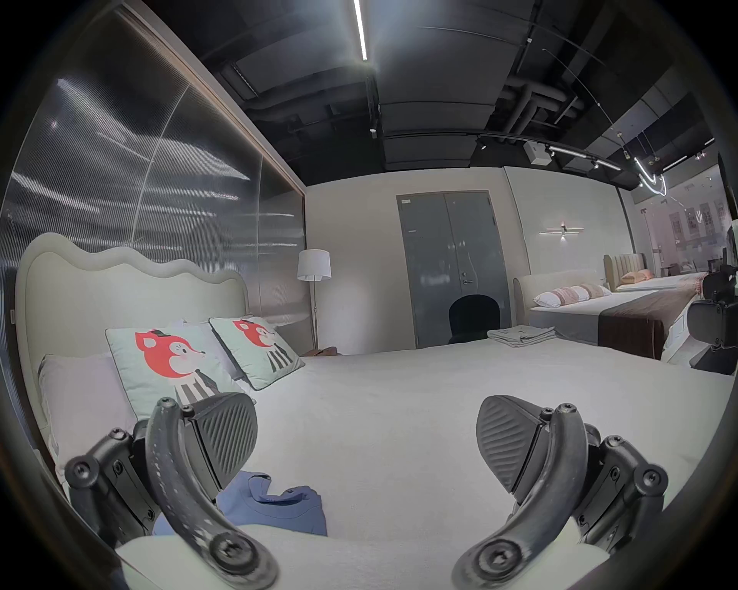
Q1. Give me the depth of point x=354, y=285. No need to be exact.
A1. 3.0 m

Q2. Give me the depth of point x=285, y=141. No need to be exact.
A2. 3.0 m

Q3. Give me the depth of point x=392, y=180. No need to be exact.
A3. 3.0 m

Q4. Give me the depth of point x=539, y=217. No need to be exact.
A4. 2.7 m

